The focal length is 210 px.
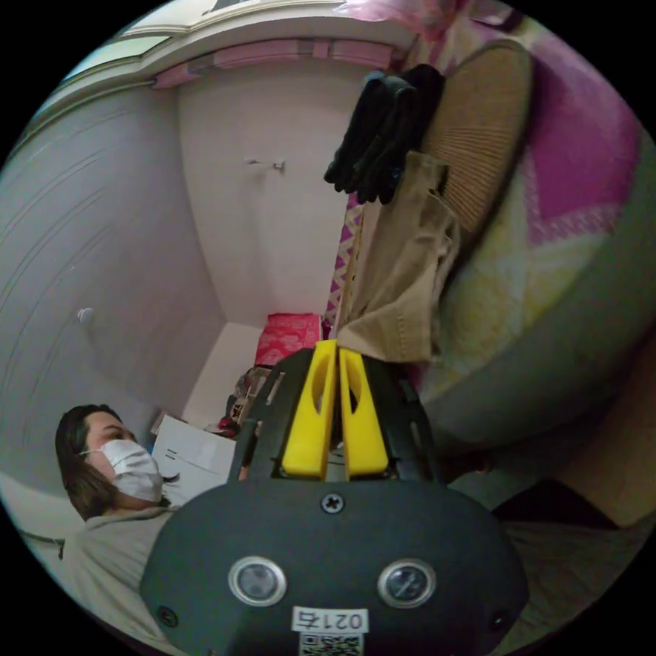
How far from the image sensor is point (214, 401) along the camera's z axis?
122.67 inches

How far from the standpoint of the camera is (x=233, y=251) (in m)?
2.58

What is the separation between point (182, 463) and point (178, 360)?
1512 millimetres

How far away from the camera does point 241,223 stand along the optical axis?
2246mm

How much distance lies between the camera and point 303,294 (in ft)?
10.35

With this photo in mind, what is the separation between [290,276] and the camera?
288.0 centimetres

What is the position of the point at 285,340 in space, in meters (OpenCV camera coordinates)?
(-0.688, 0.190, 3.361)

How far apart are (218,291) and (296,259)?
1575 mm

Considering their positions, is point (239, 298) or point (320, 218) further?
point (239, 298)

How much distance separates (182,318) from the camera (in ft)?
8.71

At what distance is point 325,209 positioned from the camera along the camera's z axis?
206.1 centimetres

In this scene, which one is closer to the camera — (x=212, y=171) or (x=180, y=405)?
(x=212, y=171)

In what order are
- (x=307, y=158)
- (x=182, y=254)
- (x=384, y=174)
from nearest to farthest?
(x=384, y=174), (x=307, y=158), (x=182, y=254)

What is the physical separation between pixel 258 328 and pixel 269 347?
32.72 inches

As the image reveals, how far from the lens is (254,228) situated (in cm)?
229.9

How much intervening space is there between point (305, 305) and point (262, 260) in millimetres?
994

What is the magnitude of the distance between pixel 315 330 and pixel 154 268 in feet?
8.01

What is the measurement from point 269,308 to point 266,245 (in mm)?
1244

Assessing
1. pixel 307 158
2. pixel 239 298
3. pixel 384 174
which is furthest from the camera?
pixel 239 298

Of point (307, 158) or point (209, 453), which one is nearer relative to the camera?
point (307, 158)

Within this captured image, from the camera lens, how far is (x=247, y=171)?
68.25 inches

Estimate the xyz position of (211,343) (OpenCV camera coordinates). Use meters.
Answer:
(-2.145, 0.252, 3.540)

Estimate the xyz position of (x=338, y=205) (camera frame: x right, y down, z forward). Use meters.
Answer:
(0.093, -1.276, 2.010)
